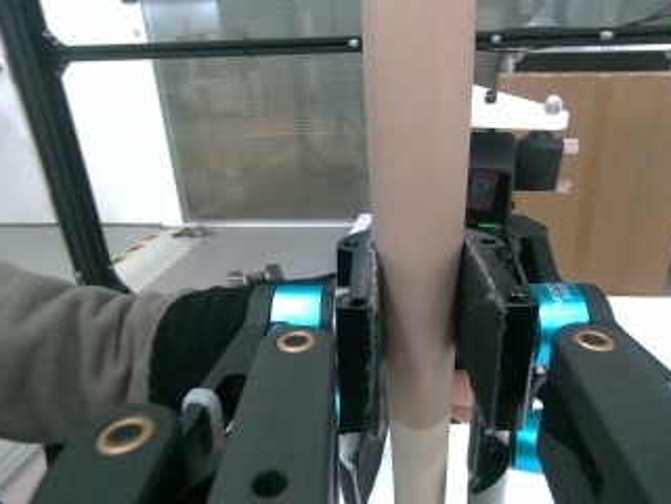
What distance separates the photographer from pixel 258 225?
3028mm

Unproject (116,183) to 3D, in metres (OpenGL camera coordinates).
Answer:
(-1.432, 0.449, -3.097)

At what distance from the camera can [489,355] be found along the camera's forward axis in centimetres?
8.2

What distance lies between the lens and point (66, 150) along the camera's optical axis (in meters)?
0.943

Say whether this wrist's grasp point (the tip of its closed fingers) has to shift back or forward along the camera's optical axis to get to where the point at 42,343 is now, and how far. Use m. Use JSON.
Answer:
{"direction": "forward", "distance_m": 0.231}

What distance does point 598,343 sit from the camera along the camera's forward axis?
6.6cm

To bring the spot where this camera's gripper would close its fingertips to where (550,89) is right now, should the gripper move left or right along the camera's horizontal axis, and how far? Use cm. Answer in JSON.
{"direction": "right", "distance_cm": 77.9}

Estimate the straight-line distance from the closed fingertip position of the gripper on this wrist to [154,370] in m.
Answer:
0.284

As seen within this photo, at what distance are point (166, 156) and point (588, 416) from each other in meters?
3.163

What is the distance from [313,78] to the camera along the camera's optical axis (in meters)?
2.612

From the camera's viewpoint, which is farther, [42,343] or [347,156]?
[347,156]

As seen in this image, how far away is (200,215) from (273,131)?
77.6 centimetres

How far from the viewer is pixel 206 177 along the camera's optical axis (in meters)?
2.971

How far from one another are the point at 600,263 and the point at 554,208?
305mm

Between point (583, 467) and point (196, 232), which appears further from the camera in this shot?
point (196, 232)

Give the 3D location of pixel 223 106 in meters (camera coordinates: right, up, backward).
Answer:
(-0.663, 0.871, -2.771)

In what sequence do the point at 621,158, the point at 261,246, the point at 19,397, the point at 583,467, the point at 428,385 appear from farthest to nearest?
the point at 261,246 → the point at 621,158 → the point at 19,397 → the point at 428,385 → the point at 583,467

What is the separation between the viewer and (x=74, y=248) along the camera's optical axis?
3.335ft

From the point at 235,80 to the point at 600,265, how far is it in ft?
7.123

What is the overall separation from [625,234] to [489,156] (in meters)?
1.909

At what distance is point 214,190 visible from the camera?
9.822 feet

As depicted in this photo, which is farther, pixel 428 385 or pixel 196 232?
pixel 196 232

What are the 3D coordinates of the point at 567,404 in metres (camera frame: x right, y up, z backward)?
(0.033, -0.022, -0.063)

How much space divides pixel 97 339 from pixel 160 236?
9.142 ft

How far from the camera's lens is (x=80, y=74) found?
286.2 centimetres

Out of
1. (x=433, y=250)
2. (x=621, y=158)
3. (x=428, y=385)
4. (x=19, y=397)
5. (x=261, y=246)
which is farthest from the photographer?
(x=261, y=246)

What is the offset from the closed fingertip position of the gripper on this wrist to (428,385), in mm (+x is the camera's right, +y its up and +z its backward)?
(9, -30, -12)
